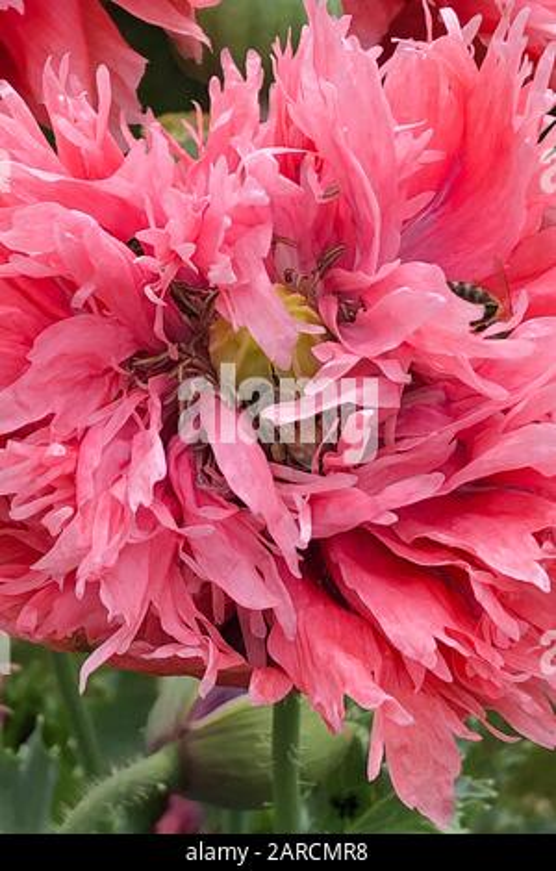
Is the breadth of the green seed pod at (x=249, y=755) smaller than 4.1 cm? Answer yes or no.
yes

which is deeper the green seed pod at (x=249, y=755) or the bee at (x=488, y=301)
green seed pod

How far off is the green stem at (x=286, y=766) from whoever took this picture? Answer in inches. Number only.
18.9

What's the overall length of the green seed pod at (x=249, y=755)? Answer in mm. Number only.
34

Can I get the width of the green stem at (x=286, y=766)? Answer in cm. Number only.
0.5

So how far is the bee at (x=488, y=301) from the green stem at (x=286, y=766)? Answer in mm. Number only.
102

